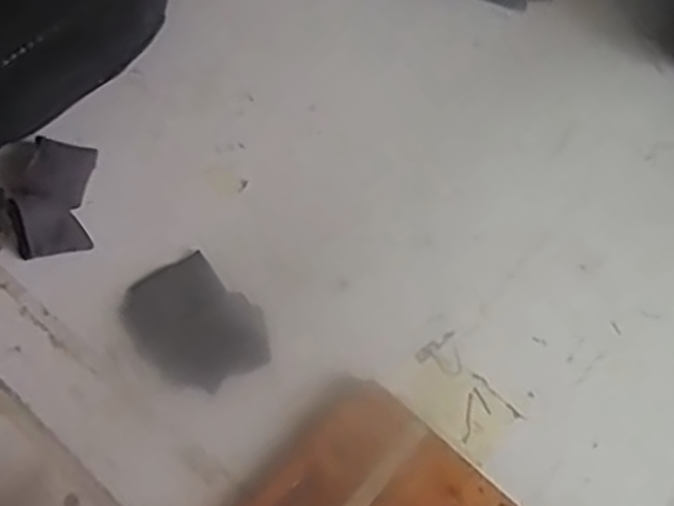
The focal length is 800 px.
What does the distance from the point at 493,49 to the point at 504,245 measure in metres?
0.15

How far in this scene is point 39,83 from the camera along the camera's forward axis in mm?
472

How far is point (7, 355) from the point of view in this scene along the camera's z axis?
0.44m

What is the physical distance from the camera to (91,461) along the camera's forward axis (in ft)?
1.36

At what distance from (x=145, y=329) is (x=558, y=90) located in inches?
12.22

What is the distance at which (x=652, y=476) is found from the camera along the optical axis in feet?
1.38

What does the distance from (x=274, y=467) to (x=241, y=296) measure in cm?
10.2

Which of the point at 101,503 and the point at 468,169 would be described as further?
the point at 468,169

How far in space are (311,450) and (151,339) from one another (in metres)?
0.11

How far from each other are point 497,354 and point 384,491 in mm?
102

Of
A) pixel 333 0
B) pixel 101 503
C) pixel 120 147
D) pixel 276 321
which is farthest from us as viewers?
pixel 333 0

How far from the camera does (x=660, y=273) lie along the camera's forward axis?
0.47 m

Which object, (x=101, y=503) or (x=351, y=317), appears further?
(x=351, y=317)

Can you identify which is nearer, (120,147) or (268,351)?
(268,351)

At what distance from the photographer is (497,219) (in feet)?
1.60

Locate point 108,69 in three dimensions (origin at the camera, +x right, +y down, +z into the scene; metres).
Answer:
(-0.143, -0.115, 0.499)

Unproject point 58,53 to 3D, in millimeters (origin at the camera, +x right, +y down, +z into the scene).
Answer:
(-164, -117, 469)

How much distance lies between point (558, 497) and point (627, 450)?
47 mm

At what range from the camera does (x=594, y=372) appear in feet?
1.46

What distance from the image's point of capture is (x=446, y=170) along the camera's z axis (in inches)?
19.89

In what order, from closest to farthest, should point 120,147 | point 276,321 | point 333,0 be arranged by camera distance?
point 276,321 → point 120,147 → point 333,0

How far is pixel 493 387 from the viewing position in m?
0.44

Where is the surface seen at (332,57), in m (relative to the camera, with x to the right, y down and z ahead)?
(-0.003, -0.131, 0.537)
